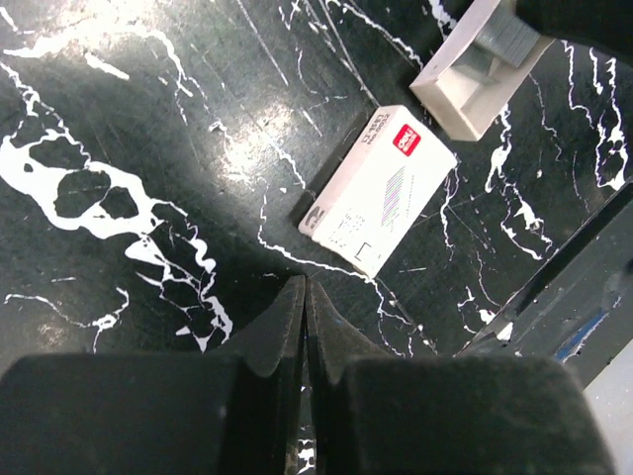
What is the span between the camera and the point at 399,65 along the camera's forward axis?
0.137 m

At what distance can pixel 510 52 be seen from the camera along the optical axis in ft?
0.449

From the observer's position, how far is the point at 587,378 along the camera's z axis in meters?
0.279

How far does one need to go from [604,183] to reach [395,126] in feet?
0.509

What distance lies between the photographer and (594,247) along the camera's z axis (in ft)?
0.756

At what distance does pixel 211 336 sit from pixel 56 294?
0.052 metres

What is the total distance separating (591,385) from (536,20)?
27.5 centimetres

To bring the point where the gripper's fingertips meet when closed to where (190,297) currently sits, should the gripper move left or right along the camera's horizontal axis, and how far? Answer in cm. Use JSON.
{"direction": "left", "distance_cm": 4.0}

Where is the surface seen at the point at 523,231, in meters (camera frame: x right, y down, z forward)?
(0.108, -0.005, 0.194)

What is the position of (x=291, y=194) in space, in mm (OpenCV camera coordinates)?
(-6, -16, 137)

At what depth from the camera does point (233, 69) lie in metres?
0.116

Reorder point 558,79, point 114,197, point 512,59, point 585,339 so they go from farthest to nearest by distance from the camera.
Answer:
point 585,339
point 558,79
point 512,59
point 114,197

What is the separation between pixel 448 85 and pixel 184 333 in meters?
0.132

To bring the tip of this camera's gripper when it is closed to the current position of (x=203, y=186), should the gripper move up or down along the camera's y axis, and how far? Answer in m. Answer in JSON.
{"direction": "up", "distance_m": 0.035}

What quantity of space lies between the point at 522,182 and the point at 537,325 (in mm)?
103

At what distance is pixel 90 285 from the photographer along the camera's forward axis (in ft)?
0.396

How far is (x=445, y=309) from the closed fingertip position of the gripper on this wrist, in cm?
8.2

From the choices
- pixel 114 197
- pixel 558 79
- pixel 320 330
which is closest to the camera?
pixel 320 330

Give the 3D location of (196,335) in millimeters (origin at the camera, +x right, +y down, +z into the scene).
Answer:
(-41, 35, 141)

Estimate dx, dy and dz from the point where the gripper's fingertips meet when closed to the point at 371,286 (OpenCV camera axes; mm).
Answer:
(29, 2, 18)

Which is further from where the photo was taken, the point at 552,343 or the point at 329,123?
the point at 552,343

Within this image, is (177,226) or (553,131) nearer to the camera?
(177,226)

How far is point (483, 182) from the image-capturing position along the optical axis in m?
0.172

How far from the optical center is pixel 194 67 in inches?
4.39

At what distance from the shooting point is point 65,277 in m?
0.117

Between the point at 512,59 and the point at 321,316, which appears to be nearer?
the point at 321,316

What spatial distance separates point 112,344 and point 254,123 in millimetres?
88
